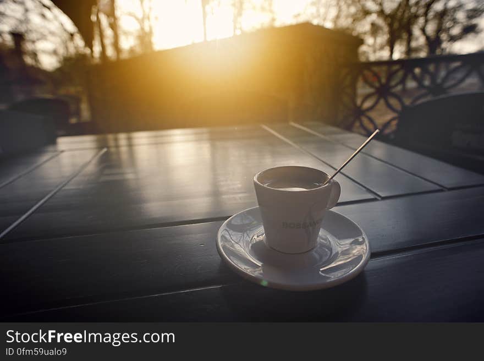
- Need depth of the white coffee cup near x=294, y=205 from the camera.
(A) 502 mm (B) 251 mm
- B
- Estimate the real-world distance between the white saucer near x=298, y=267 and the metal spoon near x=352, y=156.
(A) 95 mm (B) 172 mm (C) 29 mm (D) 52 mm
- A
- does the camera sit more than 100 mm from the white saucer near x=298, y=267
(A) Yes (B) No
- A
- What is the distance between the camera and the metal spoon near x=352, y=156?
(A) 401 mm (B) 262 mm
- B
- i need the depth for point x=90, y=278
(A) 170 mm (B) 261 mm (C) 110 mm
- B
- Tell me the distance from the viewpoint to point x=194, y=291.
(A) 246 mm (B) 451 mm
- A
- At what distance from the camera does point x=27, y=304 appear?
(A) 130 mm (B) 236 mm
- B
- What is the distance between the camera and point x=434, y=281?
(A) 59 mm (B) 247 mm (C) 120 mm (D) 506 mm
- B
